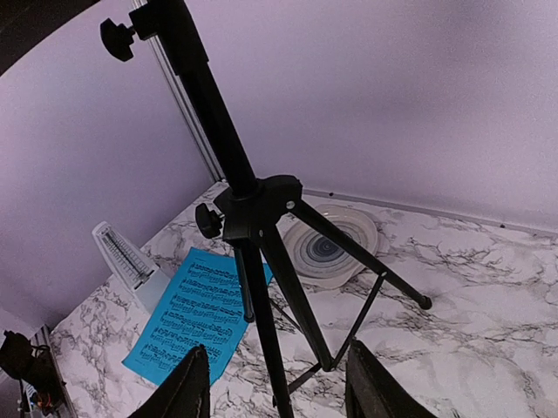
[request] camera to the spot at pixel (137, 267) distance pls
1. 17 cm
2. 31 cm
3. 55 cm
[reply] 3. 55 cm
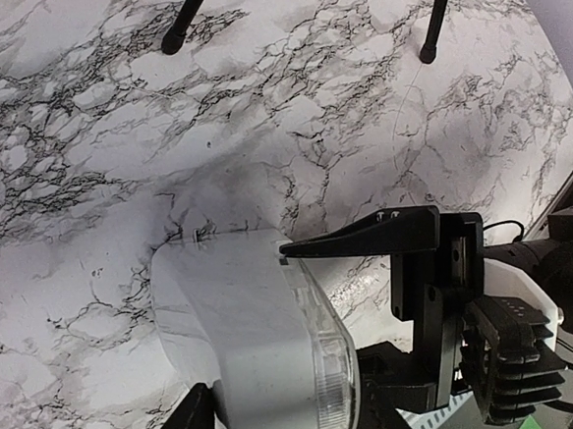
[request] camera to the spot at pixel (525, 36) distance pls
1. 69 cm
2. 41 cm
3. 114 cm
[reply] 2. 41 cm
